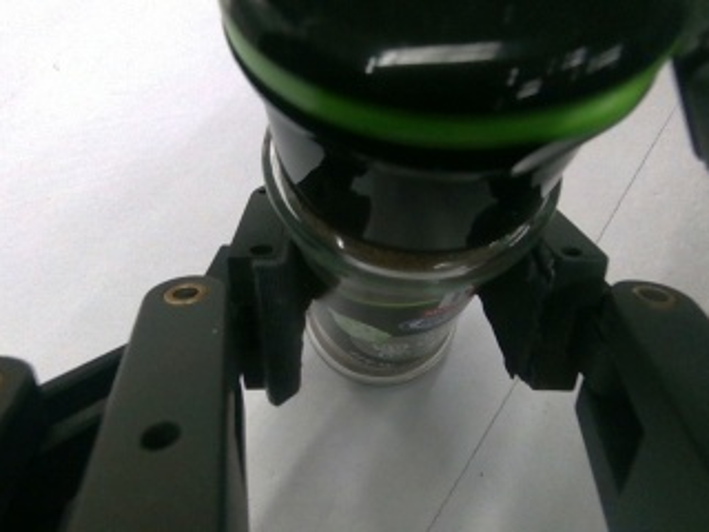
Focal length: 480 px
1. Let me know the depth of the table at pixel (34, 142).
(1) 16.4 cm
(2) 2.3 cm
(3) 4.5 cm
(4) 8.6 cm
1
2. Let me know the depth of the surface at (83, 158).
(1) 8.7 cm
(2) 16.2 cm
2
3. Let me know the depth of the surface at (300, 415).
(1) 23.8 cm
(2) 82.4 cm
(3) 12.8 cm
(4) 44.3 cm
3
